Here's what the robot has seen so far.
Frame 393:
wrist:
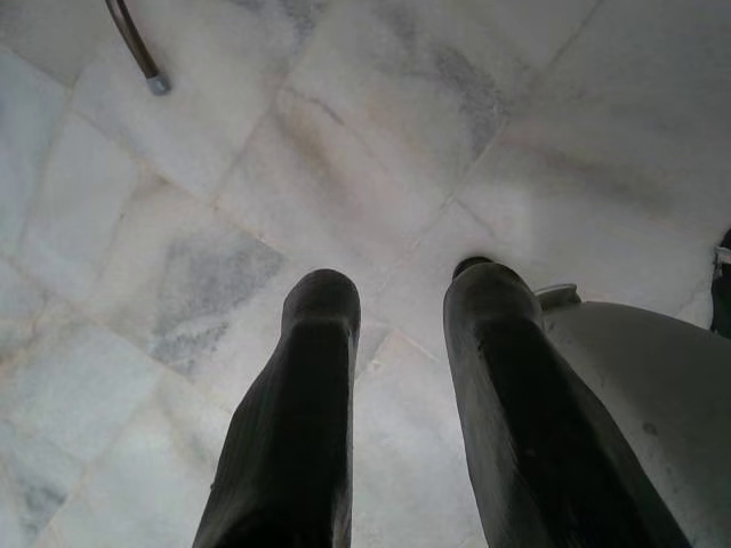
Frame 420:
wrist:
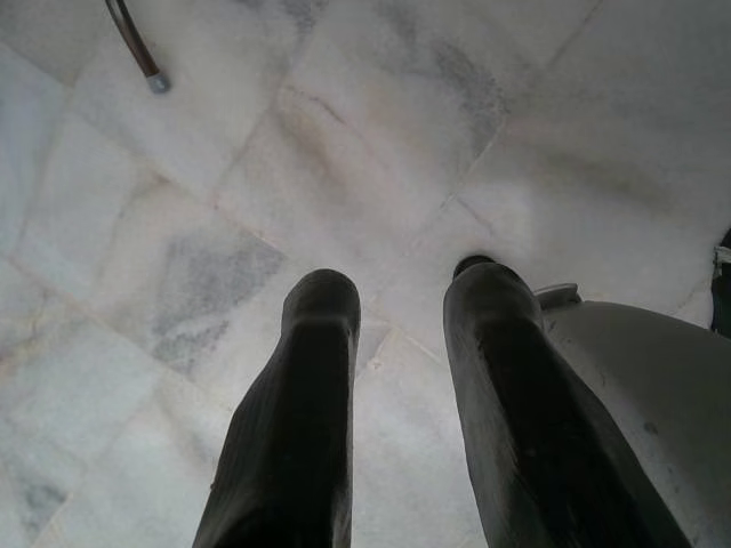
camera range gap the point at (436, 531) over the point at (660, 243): 9.1 centimeters.
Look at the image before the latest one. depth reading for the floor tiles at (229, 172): 65.0 centimeters.
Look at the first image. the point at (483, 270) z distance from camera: 9.4 centimeters.
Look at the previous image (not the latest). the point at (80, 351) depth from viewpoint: 72.1 centimeters.
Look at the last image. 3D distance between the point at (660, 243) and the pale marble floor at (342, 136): 41.7 centimeters.
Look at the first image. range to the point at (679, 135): 55.8 centimeters.
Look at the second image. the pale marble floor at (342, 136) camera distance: 61.9 centimeters.
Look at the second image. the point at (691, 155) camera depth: 55.7 centimeters.
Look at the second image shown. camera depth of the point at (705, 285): 56.6 centimeters.
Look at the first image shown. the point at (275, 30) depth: 62.4 centimeters.
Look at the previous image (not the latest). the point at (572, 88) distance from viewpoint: 57.0 centimeters.
